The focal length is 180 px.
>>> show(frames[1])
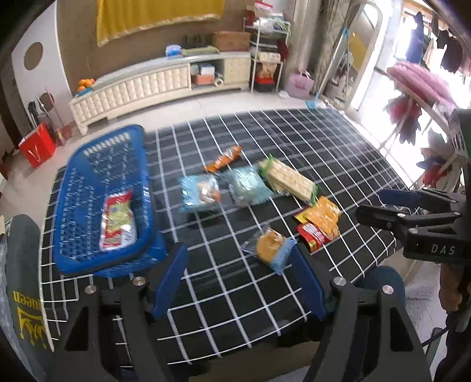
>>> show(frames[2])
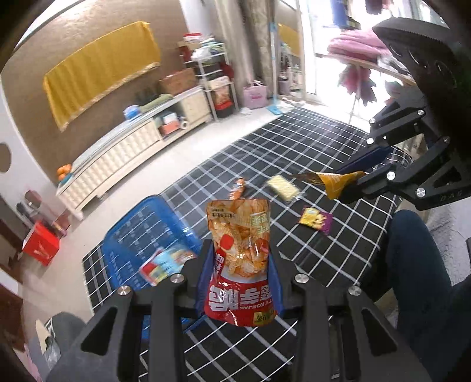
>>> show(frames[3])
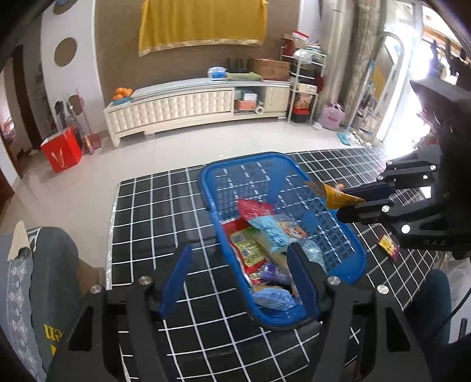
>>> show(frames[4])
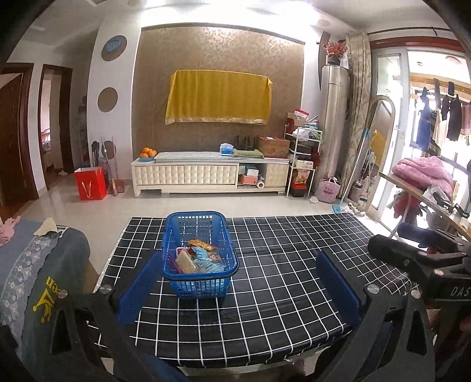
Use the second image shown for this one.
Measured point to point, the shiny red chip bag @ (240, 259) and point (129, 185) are 151.7 centimeters apart.
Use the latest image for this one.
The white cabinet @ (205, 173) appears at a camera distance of 173.9 centimeters.
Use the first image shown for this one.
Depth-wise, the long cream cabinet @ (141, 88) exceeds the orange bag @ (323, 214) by 77.7 centimeters.
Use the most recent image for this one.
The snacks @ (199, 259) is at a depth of 44.3 centimeters.
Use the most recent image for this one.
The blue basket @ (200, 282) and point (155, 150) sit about 173.5 centimeters from each other.
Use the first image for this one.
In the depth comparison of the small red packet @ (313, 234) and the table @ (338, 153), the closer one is the small red packet.
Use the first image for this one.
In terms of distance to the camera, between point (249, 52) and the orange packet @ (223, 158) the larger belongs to point (249, 52).
